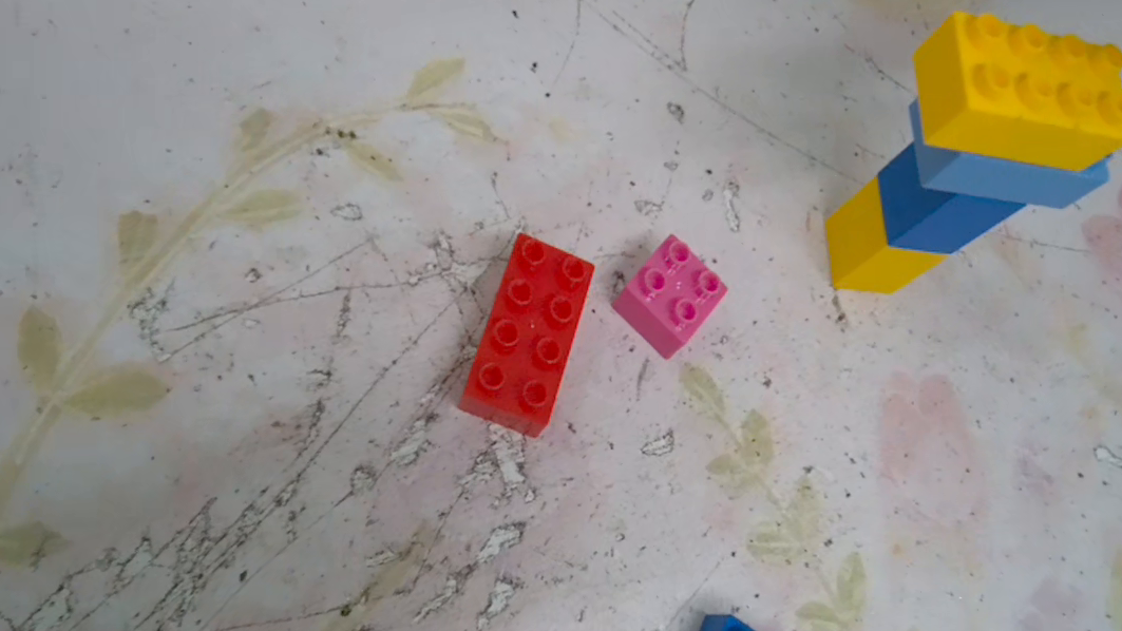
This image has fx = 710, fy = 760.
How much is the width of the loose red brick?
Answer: Around 30 mm.
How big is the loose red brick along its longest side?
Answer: Around 67 mm.
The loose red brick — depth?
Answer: Around 257 mm.
